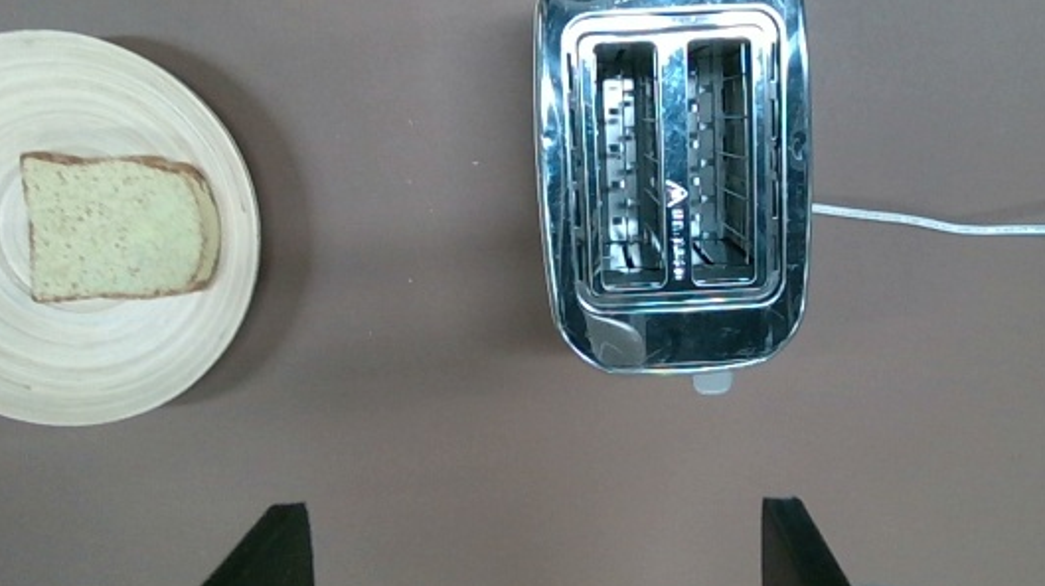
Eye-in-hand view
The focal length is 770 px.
Query: Would the slice turn out too wide for fingers spreading to 10 inches?
Result: no
Query: Toward the plate located at (93,360) in the image: is the slice moved up or down?
Result: down
